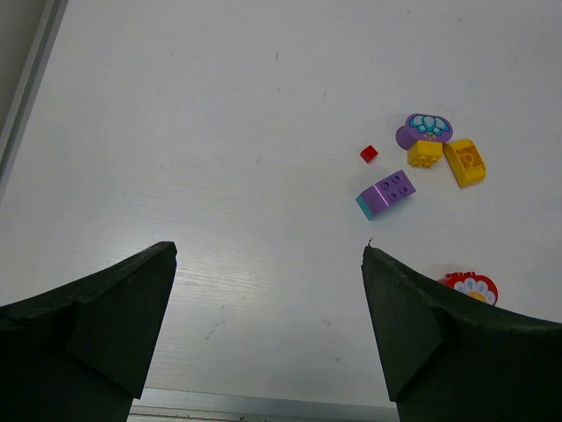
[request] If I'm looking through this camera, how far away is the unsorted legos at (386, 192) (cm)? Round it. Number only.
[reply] 40
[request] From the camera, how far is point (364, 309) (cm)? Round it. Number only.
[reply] 40
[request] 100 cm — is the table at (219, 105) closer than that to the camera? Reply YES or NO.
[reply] YES
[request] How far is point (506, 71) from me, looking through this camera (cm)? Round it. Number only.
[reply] 51
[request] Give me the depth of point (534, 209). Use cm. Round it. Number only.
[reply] 45
